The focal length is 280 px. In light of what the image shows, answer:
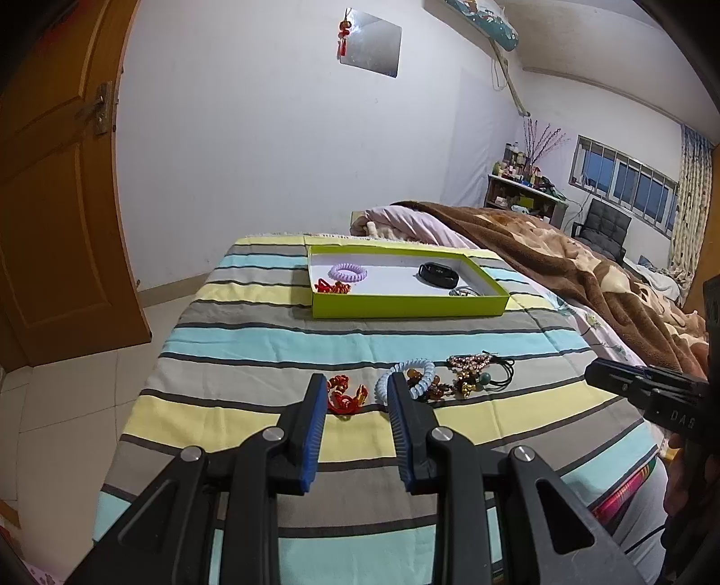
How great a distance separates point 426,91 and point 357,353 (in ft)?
6.14

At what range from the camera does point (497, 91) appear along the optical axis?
5.383 feet

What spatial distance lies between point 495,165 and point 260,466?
112.24 inches

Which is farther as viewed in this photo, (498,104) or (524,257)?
(498,104)

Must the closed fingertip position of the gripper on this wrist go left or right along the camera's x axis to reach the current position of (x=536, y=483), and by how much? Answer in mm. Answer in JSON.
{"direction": "right", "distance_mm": 49}

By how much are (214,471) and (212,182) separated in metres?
1.32

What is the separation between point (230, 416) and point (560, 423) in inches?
12.47

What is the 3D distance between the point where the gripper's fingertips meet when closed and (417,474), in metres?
0.07

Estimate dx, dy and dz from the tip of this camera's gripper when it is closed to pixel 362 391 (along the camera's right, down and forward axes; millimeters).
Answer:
(6, 33, 91)

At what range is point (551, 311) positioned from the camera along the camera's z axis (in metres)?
0.40

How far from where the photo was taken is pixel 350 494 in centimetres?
15.7

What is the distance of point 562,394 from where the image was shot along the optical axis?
0.25 meters

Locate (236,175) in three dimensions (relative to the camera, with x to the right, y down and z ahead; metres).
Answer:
(-0.555, -0.627, 1.101)

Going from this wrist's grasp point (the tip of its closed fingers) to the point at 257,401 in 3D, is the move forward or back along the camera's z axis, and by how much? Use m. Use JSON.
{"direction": "forward", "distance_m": 0.084}

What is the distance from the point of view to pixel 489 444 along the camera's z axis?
197 millimetres

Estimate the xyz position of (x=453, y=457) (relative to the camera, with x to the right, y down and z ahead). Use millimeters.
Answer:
(27, 41, 65)

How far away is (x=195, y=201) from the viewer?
1.05 meters

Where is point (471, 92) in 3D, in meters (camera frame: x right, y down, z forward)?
(0.911, -1.707, 1.524)

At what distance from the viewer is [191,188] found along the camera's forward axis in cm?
100.4

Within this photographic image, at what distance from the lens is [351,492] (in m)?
0.16

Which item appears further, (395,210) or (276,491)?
(395,210)

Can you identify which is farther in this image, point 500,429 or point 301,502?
point 500,429

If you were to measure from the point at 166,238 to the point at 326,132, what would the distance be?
3.124 feet

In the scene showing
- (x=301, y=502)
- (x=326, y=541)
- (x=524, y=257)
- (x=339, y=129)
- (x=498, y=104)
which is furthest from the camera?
(x=498, y=104)

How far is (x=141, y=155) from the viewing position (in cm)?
78.1

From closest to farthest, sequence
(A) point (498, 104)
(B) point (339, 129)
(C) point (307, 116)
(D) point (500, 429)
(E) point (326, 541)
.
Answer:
(E) point (326, 541)
(D) point (500, 429)
(C) point (307, 116)
(B) point (339, 129)
(A) point (498, 104)

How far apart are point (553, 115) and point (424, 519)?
10.495 ft
